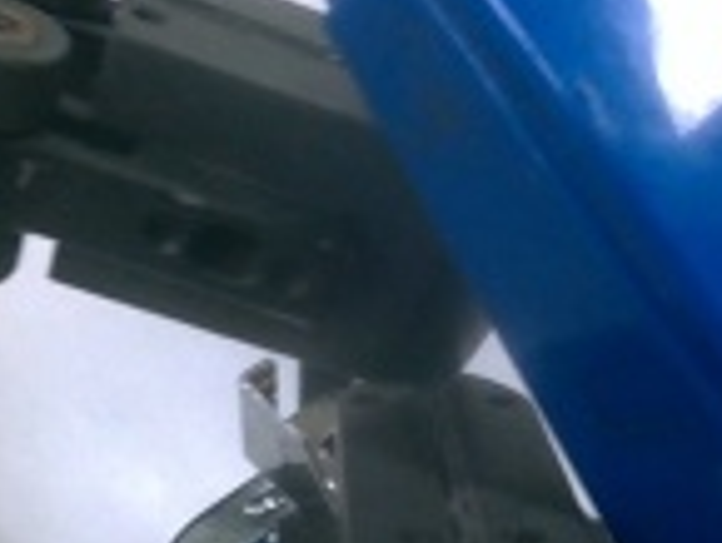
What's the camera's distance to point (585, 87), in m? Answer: The estimated depth of point (585, 87) from the camera is 0.077 m.
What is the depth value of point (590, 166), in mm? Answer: Point (590, 166) sits 77 mm from the camera.
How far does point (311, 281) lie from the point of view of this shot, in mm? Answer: Point (311, 281) appears at a camera distance of 79 mm.
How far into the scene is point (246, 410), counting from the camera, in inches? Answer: In camera coordinates, point (246, 410) has a depth of 5.1 in.
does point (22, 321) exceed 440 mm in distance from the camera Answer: Nope
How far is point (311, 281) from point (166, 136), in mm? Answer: Measured point to point, point (311, 281) and point (166, 136) are 14 mm apart.
